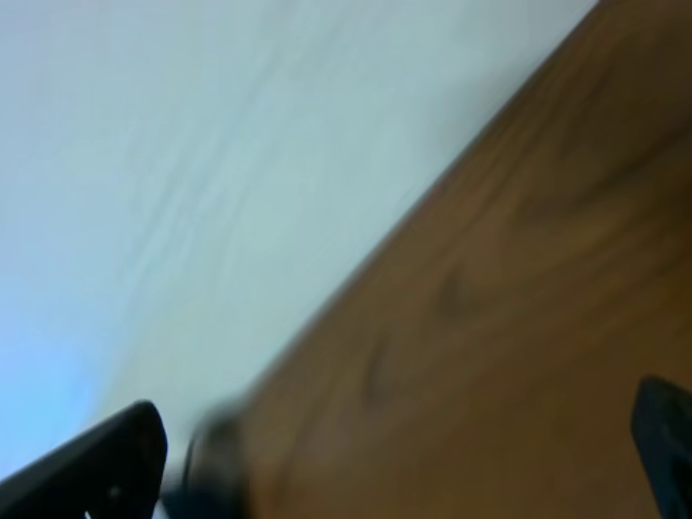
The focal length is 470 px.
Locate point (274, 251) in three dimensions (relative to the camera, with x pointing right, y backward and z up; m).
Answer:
(-0.050, -0.336, 0.006)

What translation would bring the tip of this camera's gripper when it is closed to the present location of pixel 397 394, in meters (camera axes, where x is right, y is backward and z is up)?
(0.026, -0.208, -0.053)

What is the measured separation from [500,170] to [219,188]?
16.8 centimetres

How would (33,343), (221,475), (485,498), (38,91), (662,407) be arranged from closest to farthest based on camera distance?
1. (662,407)
2. (38,91)
3. (485,498)
4. (33,343)
5. (221,475)

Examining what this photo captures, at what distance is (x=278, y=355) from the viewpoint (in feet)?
1.366

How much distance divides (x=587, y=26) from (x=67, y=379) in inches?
17.12

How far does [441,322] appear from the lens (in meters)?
0.287

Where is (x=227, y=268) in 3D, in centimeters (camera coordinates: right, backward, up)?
(-8.2, -33.5, -0.6)

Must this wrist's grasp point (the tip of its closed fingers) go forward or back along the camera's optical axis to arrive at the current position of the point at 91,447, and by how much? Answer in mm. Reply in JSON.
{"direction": "back", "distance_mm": 21}

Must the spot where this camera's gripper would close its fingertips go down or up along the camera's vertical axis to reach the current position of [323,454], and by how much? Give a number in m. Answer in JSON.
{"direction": "down", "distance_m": 0.108}

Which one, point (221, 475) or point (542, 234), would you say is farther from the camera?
point (221, 475)

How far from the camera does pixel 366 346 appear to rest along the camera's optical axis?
0.332 metres

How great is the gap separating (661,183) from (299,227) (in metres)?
0.215

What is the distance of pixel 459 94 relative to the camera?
279 mm

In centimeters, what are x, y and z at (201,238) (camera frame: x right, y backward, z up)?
(-9.2, -30.7, 1.3)

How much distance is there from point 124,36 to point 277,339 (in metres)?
0.268

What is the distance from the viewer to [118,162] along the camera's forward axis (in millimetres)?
251

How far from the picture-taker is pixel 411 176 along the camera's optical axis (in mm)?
320

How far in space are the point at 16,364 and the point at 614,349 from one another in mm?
384

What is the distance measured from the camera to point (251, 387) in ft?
1.437

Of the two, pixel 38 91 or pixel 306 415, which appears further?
pixel 306 415

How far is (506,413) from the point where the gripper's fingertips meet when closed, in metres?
0.173

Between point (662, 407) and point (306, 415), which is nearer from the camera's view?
point (662, 407)

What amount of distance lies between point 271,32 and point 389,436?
0.242 m

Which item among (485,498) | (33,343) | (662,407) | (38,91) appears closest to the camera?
(662,407)

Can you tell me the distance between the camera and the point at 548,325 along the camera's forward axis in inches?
9.20

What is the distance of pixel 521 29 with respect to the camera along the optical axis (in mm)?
257
